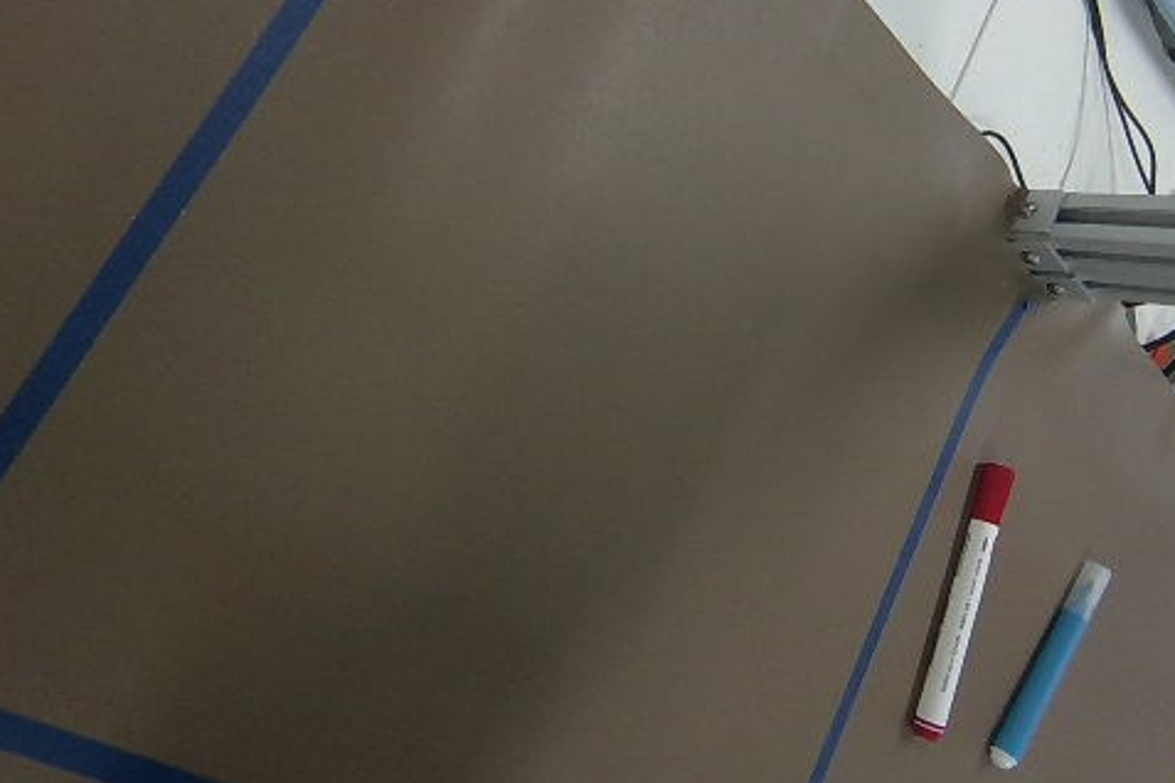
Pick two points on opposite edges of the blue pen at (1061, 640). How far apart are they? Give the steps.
Actual size: about 13.4 cm
Edges: (999, 767), (1100, 564)
Size in the image = sqrt((1100 - 999)^2 + (767 - 564)^2) = 227 px
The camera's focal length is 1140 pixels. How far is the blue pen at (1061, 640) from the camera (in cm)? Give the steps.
Depth = focal length * actual size / size in the image = 1140 * 13.4 / 227 = 67.3 cm
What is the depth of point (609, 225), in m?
0.44
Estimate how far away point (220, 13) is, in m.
0.35
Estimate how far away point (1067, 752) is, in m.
0.69
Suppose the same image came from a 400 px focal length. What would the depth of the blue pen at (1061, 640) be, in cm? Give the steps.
Depth = focal length * actual size / size in the image = 400 * 13.4 / 227 = 23.6 cm
